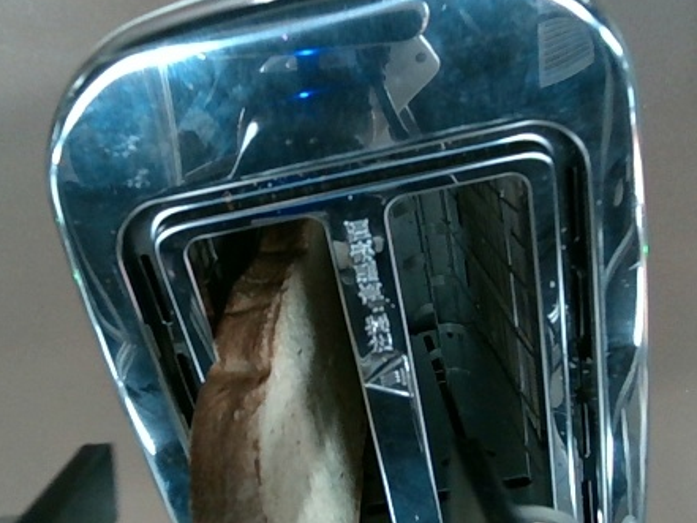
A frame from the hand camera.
**If a robot told to pick up whichever of the toaster at column 425, row 101 or the slice at column 278, row 417 is on the left grabbed the wrong one, which did it grab?**
The toaster

**If I put my fingers on the left side of the slice at column 278, row 417, from the camera's view, are they between the slice at column 278, row 417 and the toaster at column 425, row 101?**
No

